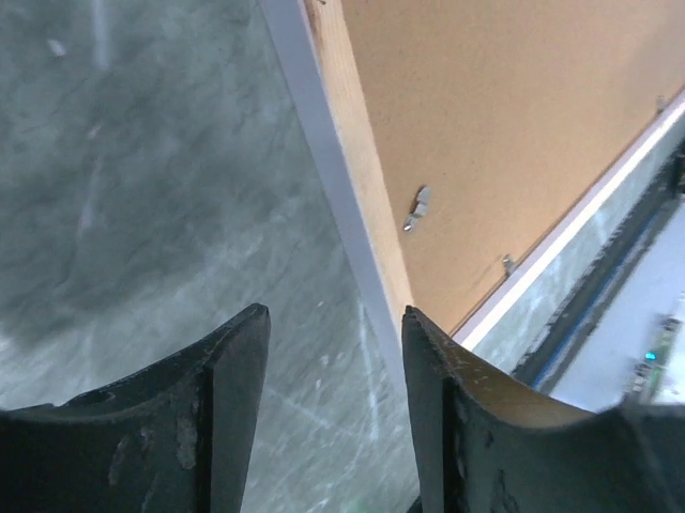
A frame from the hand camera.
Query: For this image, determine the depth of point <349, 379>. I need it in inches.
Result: 9.6
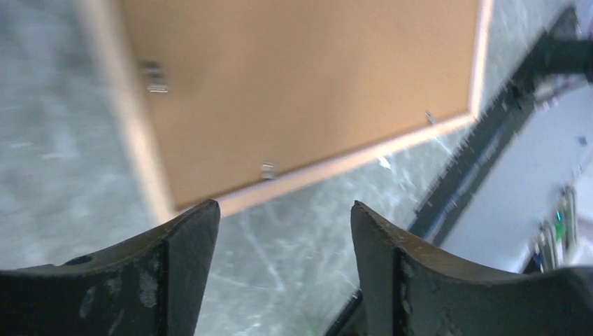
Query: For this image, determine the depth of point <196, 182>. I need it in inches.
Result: 10.0
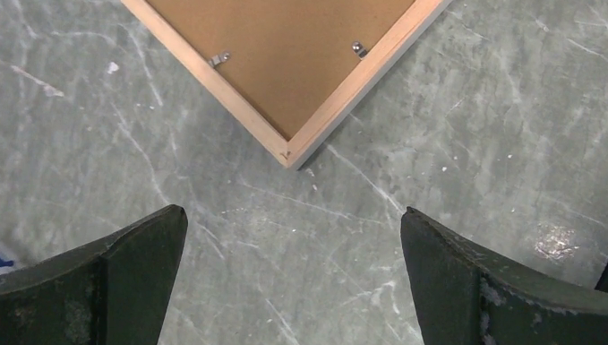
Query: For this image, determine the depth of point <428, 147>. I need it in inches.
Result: 11.2
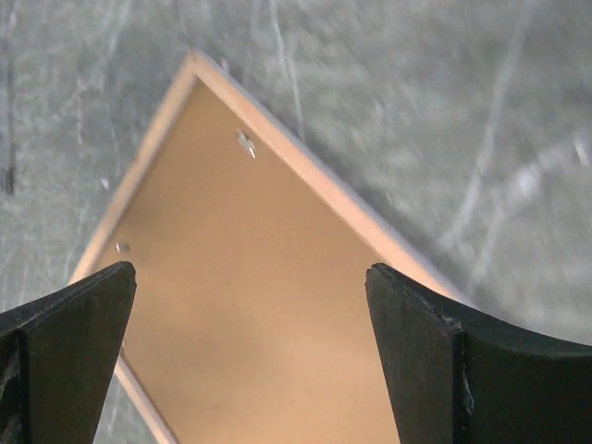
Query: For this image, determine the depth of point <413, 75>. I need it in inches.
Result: 11.1
